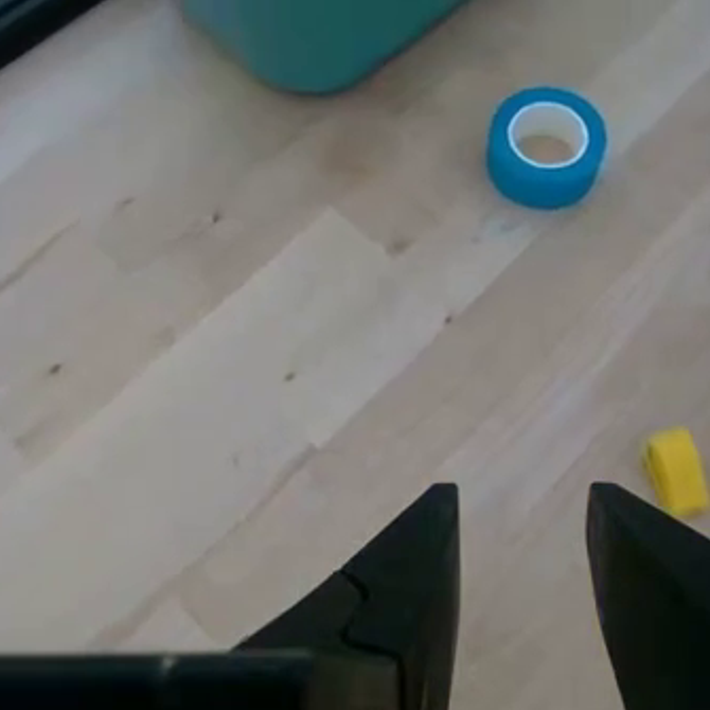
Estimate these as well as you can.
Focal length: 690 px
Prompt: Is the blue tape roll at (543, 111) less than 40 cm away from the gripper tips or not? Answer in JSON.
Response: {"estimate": true}

